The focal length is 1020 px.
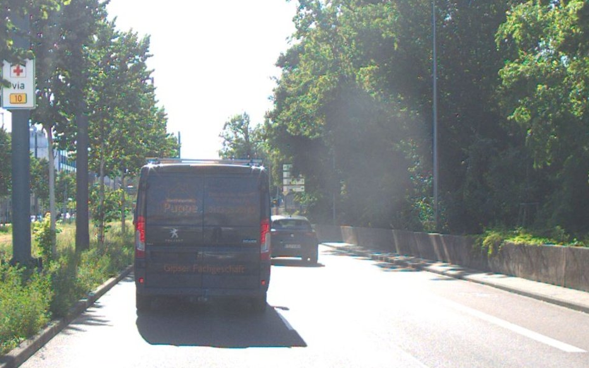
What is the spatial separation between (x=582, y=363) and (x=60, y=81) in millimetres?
14258

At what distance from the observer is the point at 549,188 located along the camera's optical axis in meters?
32.9

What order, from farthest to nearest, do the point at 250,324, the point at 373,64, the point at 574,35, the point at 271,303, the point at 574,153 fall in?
the point at 373,64 > the point at 574,153 > the point at 574,35 > the point at 271,303 > the point at 250,324

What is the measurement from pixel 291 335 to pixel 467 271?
43.9 ft

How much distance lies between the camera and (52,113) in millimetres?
22679

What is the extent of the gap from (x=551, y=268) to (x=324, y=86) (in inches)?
967

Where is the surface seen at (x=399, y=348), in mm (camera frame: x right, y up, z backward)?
(1177, -1777, -11600)

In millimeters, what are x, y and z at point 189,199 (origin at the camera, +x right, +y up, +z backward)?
(-1492, -206, -14349)

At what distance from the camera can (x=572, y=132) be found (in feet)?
86.9

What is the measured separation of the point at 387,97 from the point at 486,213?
6.68 metres

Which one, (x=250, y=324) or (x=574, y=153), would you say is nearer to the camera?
(x=250, y=324)

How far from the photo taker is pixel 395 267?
28189 millimetres

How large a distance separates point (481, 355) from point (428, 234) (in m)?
22.2

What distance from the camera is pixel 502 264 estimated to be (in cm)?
2511

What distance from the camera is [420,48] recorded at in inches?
1445

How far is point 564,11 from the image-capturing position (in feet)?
76.2

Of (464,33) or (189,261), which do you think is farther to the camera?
(464,33)

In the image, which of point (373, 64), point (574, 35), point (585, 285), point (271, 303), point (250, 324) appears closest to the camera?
point (250, 324)

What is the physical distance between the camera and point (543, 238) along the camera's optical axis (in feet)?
73.6

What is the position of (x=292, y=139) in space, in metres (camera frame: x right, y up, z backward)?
(-0.15, 2.68, -65.31)

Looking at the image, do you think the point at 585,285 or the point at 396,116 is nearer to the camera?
the point at 585,285

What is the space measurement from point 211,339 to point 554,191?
1876 cm

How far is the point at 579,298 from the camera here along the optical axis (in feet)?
57.3
